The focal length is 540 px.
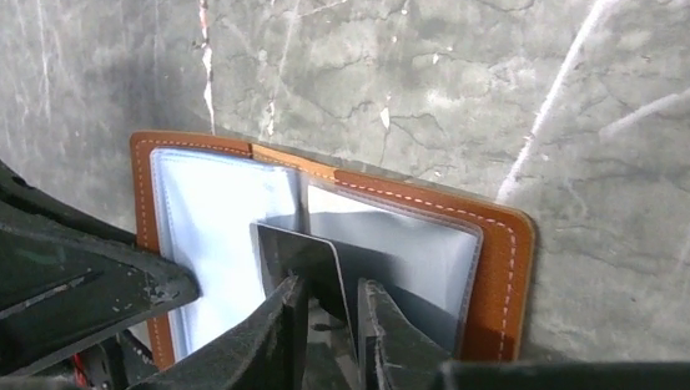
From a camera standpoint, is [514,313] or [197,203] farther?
[197,203]

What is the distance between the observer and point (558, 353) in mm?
116

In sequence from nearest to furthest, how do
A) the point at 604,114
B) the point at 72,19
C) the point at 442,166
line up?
1. the point at 604,114
2. the point at 442,166
3. the point at 72,19

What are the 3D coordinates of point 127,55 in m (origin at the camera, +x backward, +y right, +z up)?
(-0.238, -0.094, 0.060)

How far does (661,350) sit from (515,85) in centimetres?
5.9

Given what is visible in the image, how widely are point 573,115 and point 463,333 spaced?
5.7cm

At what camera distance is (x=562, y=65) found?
102 millimetres

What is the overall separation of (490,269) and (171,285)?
0.427ft

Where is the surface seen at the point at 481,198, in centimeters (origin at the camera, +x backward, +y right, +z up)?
(-12.2, 3.1, -0.1)

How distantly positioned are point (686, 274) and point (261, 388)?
76 mm

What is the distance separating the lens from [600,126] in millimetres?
99

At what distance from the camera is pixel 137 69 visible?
23.3cm

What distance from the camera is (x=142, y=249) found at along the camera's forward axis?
212 millimetres

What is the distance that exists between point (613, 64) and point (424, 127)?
45 millimetres

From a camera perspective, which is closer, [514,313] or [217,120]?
[514,313]

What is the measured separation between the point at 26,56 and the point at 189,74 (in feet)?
0.673

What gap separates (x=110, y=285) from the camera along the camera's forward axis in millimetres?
199

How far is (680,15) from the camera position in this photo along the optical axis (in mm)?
87

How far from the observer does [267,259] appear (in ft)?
0.575

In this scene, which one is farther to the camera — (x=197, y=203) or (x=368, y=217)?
(x=197, y=203)

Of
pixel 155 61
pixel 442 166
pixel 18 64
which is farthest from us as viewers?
pixel 18 64

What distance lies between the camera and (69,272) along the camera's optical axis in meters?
0.196

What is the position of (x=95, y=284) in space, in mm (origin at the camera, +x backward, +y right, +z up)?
(-198, -92, -33)
